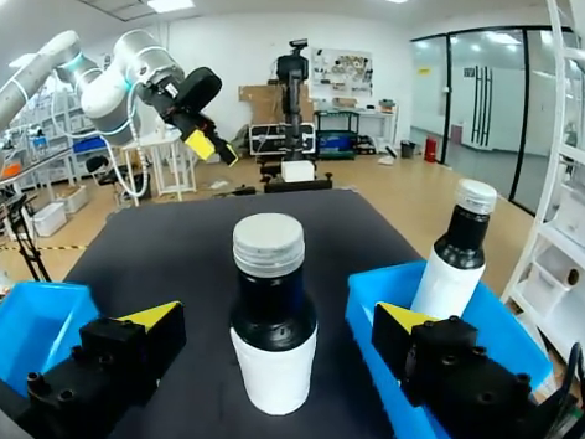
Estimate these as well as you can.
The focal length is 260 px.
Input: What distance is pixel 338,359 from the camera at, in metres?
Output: About 0.269 m
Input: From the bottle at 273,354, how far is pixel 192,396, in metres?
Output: About 0.152 m
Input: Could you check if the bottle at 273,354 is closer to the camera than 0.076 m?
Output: No
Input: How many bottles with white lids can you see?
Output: There are two bottles with white lids.
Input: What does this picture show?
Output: It shows a robot gripper's view of a dark bottle with a white label standing on a black surface, with another bottle in a blue bin to the right.
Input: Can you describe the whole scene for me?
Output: This is a bright workshop or lab with a black work surface in the foreground, holding a bottle between two black and yellow gripper fingers. Blue bins sit on either side, and the one on the right has a bottle in it. Behind them are a robotic arm, cluttered workbenches, white shelving and glass doors.
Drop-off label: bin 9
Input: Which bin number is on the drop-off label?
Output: Bin 9
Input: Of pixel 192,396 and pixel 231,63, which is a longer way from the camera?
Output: Pixel 231,63
